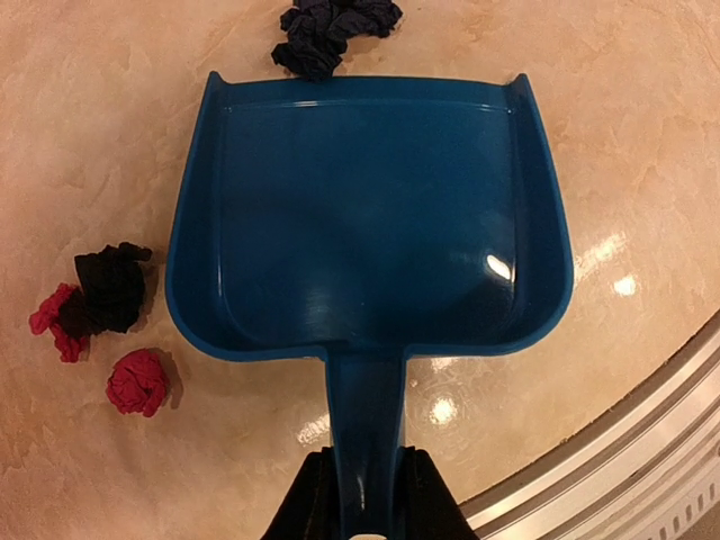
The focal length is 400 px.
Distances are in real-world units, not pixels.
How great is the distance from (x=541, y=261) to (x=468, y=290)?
27mm

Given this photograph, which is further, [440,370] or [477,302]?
[440,370]

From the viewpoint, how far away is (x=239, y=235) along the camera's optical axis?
0.13 metres

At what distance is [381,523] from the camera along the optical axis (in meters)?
0.07

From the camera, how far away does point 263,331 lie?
0.426 ft

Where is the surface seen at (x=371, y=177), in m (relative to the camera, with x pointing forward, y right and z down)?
(0.135, 0.004, -0.032)

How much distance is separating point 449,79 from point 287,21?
0.07 m

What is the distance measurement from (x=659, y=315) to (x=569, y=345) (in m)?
0.05

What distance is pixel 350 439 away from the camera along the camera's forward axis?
83 millimetres

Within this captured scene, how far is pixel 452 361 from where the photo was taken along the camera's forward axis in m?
0.15

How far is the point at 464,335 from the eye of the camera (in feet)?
0.42

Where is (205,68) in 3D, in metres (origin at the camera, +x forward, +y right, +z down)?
(0.144, -0.066, -0.086)

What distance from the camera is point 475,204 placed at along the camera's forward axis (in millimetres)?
134

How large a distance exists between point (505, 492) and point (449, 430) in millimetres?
46

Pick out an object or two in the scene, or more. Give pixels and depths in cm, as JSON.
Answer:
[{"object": "black scrap", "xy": [110, 287], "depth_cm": 13.3}, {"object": "dark navy scrap", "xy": [332, 23], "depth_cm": 12.8}, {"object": "dustpan", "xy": [371, 214], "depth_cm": 13.4}, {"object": "silver rail", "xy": [630, 450], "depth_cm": 15.3}]

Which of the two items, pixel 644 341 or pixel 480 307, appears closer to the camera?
pixel 480 307

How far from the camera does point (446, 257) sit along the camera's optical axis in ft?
0.44
